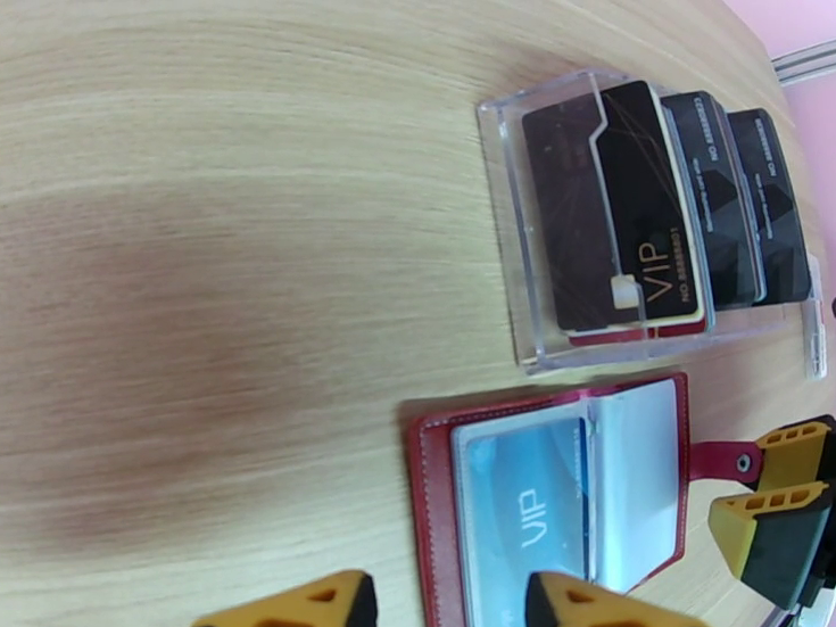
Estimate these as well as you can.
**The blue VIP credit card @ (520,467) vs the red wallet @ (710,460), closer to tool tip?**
blue VIP credit card

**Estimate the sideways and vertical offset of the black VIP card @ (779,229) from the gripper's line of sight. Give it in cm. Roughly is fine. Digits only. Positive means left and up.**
[-14, 6]

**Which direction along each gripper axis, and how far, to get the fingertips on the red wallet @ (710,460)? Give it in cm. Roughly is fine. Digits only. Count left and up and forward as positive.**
[-14, -7, 11]

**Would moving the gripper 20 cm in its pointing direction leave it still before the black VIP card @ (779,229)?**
no

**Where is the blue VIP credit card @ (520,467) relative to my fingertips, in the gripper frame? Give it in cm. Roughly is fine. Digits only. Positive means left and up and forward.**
[-2, -2, 7]

